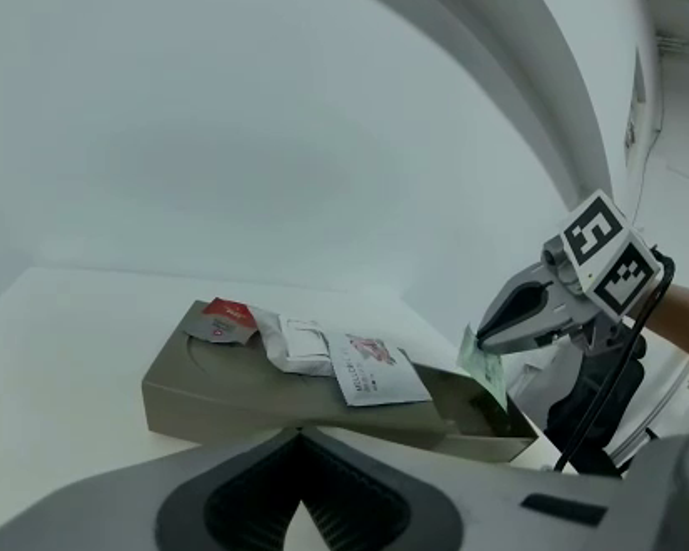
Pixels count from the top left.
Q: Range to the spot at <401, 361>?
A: Approx. 26.1 centimetres.
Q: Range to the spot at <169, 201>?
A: Approx. 32.9 centimetres.
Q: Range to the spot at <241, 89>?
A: Approx. 31.7 centimetres.
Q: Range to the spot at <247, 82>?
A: Approx. 31.7 centimetres.
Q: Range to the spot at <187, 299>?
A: Approx. 32.8 centimetres.
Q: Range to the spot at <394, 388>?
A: Approx. 21.8 centimetres.
